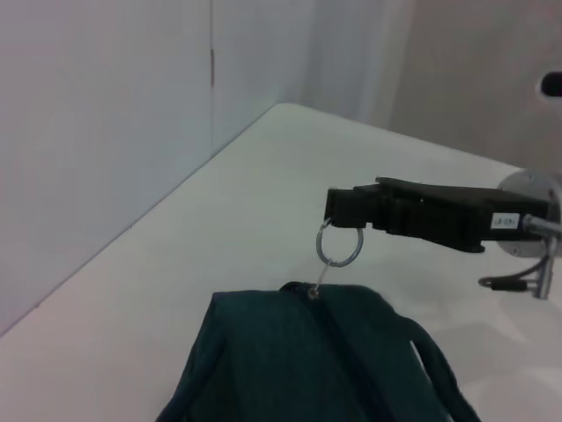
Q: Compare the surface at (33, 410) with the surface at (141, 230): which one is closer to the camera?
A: The surface at (33, 410)
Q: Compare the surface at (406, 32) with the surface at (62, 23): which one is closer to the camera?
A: The surface at (62, 23)
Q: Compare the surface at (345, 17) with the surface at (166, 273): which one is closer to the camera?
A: The surface at (166, 273)
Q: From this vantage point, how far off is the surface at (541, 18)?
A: 140.6 cm
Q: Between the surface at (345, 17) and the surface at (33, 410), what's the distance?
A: 84.4 cm
